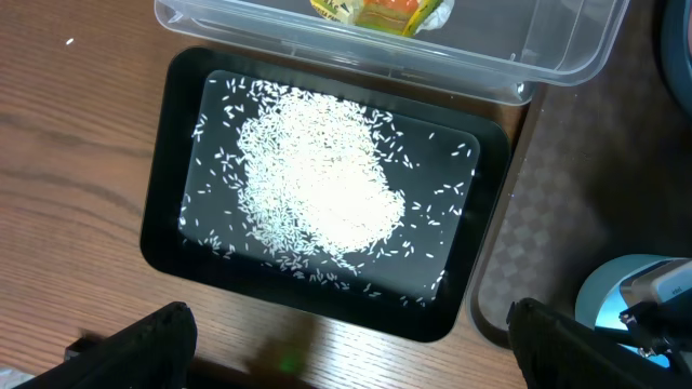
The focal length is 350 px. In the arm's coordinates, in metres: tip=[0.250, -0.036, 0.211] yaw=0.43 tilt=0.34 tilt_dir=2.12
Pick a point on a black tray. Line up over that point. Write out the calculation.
Black tray: pixel (418, 322)
Where the gripper would land: (357, 202)
Offset right in the picture ≈ 0.056 m
Offset up in the picture ≈ -0.106 m
Picture right, in the arm's axes = (cos(yaw), sin(yaw)) = (cos(0.43), sin(0.43)) = (0.909, 0.417)
Picture up, in the arm's axes = (-sin(yaw), cos(yaw)) = (-0.417, 0.909)
Move = offset right * picture right + offset up * picture up = 0.056 * (0.909, 0.417) + (-0.106) * (-0.417, 0.909) = (0.095, -0.073) m
Target = tip + move = (0.250, -0.036) + (0.095, -0.073) = (0.345, -0.109) m
Distance to move = sqrt(0.095^2 + (-0.073)^2) = 0.120 m
Lined up already (within 0.02 m)? 0.120 >= 0.02, so no
